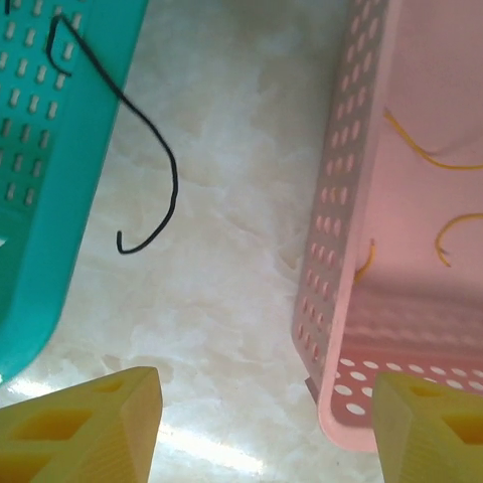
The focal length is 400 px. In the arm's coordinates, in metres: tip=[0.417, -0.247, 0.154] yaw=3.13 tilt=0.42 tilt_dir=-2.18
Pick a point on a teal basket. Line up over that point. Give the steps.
Teal basket: pixel (30, 135)
Spot straight below the gripper: (208, 279)
Error right in the image ≈ -0.088 m
Error up in the image ≈ 0.077 m
Image right, in the arm's axes = (cos(yaw), sin(yaw)) = (cos(3.13), sin(3.13)) = (-1.000, 0.012)
Image up, in the arm's axes = (-sin(yaw), cos(yaw)) = (-0.012, -1.000)
Move = error right × image right + error up × image up = -0.088 × (-1.000, 0.012) + 0.077 × (-0.012, -1.000) = (0.087, -0.078) m
Target = tip + move = (0.417, -0.247) + (0.087, -0.078) = (0.504, -0.325) m
Length of the move = √(0.087² + (-0.078)²) = 0.117 m
Lined up before moving (within 0.02 m)? 0.117 ≥ 0.02, so no
